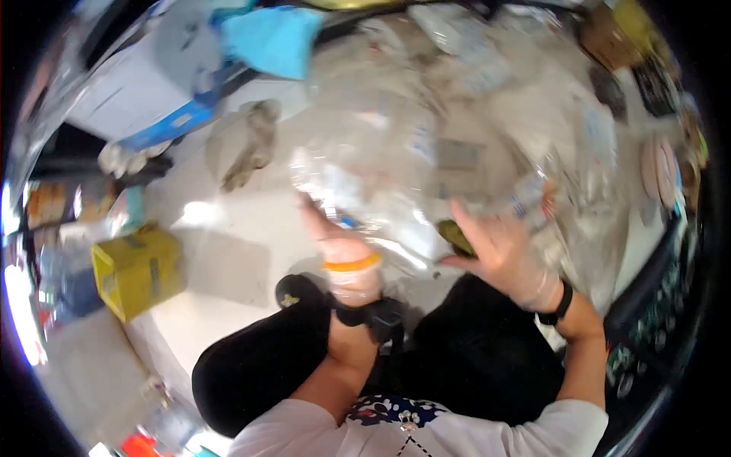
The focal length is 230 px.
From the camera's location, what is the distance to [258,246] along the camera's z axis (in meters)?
0.597

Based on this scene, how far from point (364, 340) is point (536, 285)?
0.759 ft

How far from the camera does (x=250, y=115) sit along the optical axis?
55.8cm

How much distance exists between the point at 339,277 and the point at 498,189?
1.363ft

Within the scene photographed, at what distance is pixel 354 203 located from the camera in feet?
0.732

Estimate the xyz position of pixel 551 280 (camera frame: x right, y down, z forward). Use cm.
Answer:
(24.2, 7.2, 21.2)

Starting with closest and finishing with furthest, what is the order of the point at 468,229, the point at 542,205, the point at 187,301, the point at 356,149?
the point at 468,229 < the point at 356,149 < the point at 542,205 < the point at 187,301

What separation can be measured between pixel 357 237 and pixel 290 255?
42.6 cm

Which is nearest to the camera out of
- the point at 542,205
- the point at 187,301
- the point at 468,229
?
the point at 468,229

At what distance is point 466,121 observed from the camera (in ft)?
1.556

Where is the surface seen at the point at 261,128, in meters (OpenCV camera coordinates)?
(-0.263, -0.255, 0.555)

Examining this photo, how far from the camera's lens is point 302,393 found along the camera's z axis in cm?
23.1

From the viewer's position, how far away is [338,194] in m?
0.226

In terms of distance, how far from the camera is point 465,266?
23.8 cm

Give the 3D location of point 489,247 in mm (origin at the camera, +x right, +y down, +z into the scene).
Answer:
(128, 24, 204)

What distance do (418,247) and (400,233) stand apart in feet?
0.085

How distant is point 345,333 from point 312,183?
0.190 metres

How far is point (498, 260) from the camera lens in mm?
202

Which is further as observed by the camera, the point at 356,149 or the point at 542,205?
the point at 542,205

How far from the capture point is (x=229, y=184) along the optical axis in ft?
1.902

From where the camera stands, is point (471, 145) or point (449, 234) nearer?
point (449, 234)

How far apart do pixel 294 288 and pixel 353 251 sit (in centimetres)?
35.2
